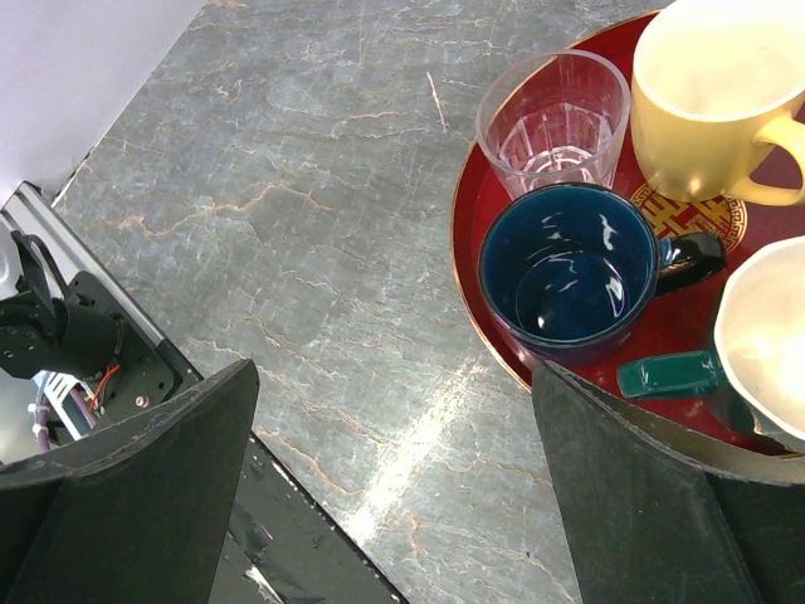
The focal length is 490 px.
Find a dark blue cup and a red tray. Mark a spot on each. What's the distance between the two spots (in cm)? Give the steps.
Dark blue cup: at (574, 263), depth ≈ 31.7 cm
Red tray: at (674, 324), depth ≈ 29.7 cm
Offset in the image plane ≈ 6.7 cm
Depth offset = 31.7 - 29.7 = 2.0 cm
Total distance = sqrt(offset in the image plane^2 + depth offset^2) = sqrt(6.7^2 + 2.0^2) = 7.0 cm
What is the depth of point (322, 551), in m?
0.340
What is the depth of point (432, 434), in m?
0.338
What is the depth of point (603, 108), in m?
0.299
